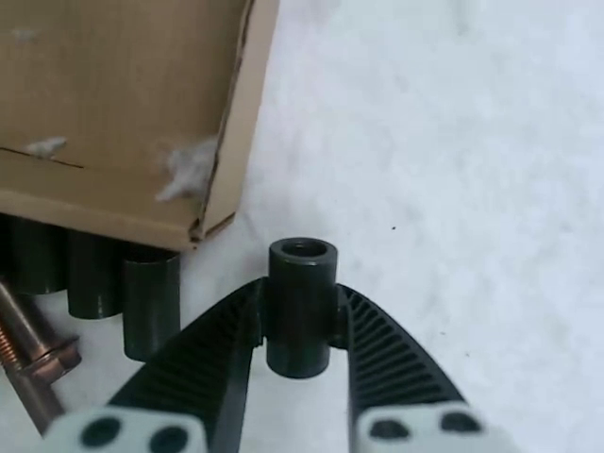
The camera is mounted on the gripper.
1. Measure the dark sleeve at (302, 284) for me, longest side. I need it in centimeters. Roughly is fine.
Somewhere around 4 centimeters.
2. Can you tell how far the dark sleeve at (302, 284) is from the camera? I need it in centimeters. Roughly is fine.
Approximately 11 centimeters.
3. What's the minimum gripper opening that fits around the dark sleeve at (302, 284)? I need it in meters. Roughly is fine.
Close to 0.02 meters.
